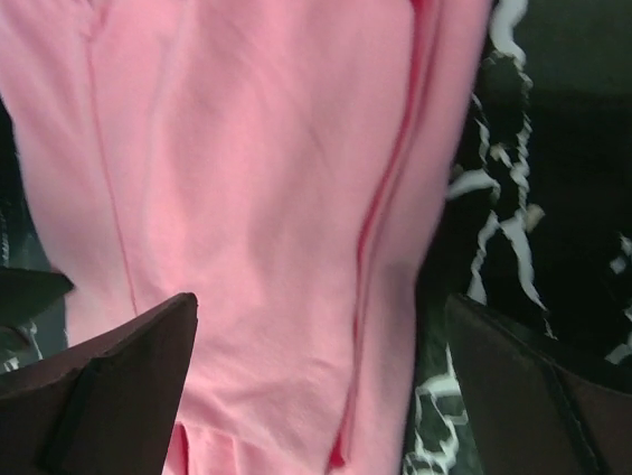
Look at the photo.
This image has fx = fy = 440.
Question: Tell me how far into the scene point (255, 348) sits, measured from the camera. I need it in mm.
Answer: About 188 millimetres.

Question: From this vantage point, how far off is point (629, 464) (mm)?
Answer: About 60 millimetres.

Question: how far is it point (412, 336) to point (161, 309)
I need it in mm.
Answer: About 87 millimetres.

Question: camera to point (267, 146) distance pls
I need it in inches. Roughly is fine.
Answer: About 7 inches.

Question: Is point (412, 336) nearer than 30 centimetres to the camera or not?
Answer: Yes.

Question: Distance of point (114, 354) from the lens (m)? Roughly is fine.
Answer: About 0.09 metres.

